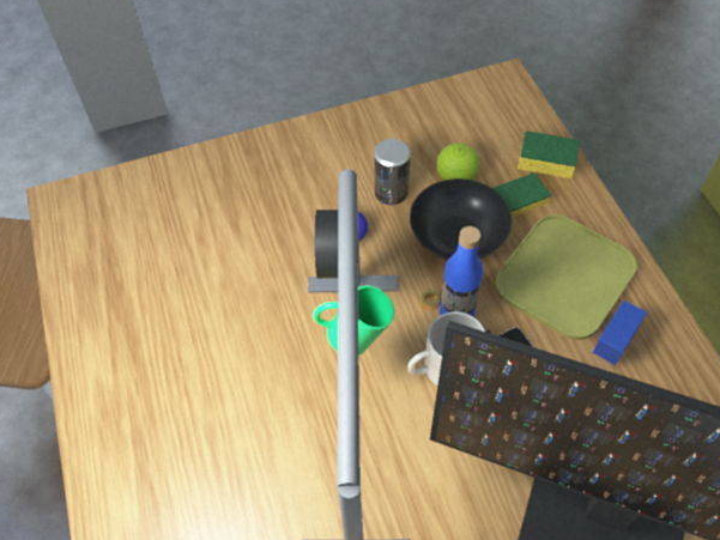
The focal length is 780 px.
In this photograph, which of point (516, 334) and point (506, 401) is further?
point (516, 334)

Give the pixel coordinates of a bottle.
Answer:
(463, 275)

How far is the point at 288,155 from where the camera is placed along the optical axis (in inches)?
61.64

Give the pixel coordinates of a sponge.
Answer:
[549,155]

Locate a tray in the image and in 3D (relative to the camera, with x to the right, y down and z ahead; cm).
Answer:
(566, 277), at (36.4, 1.3, 139.1)

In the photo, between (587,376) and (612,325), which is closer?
(587,376)

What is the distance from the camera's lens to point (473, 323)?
1.246 metres

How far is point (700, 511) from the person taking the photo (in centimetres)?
96.7

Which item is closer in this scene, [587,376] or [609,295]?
[587,376]

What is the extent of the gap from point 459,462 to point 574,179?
620 mm

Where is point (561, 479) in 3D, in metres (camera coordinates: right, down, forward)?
(0.267, 0.279, 1.046)

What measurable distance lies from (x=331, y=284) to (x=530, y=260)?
1.183 ft

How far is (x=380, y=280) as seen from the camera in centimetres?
138.4

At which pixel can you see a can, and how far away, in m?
(392, 171), 1.402 m

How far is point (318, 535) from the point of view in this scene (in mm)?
1156

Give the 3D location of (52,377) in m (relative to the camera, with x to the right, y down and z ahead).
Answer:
(-0.521, 0.182, 1.304)

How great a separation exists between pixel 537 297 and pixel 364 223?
330mm

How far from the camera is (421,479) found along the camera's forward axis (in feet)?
3.936

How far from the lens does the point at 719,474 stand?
2.862 ft

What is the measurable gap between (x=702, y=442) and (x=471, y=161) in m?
0.754

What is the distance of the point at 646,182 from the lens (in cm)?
254.1
